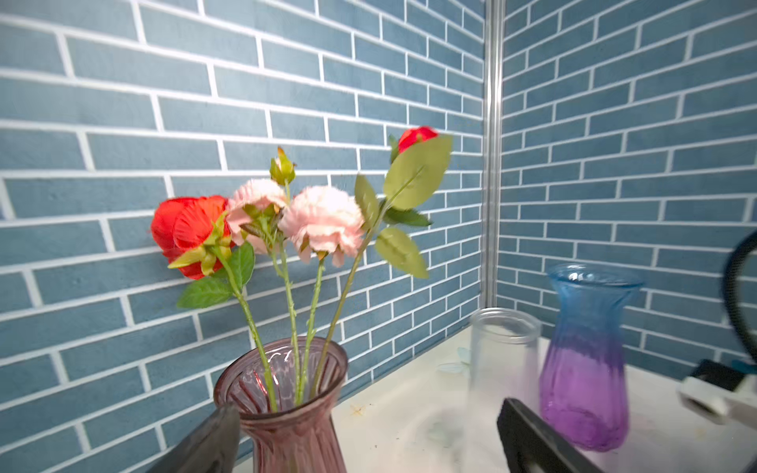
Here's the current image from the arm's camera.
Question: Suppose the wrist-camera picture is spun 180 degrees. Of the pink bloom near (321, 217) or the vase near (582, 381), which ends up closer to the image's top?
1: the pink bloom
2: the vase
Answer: 2

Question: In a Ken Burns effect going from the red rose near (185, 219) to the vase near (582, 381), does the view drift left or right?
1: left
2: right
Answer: 2

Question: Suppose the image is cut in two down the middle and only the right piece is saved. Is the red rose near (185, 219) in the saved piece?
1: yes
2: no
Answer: 2

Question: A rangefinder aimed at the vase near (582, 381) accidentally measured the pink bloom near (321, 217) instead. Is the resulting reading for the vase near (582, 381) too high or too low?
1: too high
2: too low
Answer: 2

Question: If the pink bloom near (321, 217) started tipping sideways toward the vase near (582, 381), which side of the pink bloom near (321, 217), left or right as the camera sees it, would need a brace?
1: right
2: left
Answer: 1

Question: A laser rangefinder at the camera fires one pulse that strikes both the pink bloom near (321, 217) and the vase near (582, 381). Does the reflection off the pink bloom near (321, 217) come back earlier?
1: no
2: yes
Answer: 2

